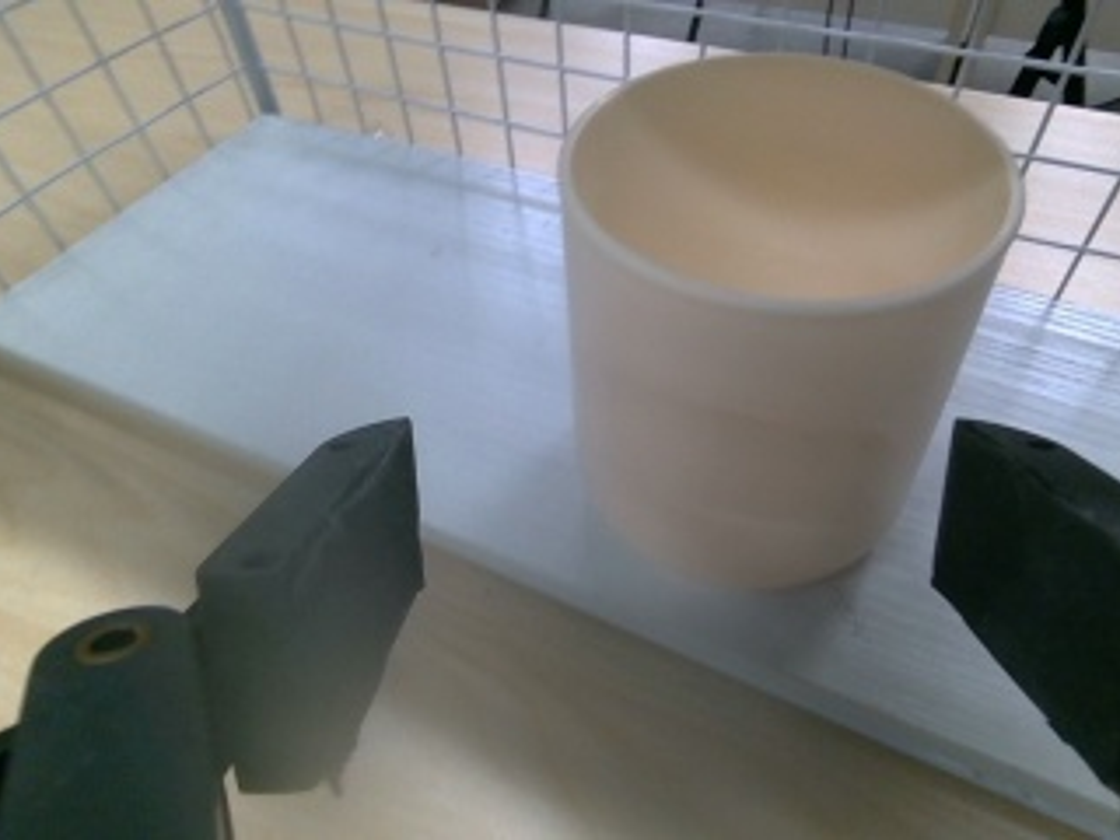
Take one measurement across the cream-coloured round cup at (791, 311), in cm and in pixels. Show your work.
Real size ≈ 11.6 cm
Endpoints: (791, 57), (791, 582)
Size in pixels = 582 − 57 = 525 px
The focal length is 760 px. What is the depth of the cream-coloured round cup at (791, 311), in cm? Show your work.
Distance from the camera = focal length × real size / size in pixels = 760 × 11.6 / 525 = 16.8 cm
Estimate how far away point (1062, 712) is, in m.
0.079
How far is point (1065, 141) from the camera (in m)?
0.329
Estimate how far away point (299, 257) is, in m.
0.271
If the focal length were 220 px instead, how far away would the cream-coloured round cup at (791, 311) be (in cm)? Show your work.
Distance from the camera = focal length × real size / size in pixels = 220 × 11.6 / 525 = 4.9 cm
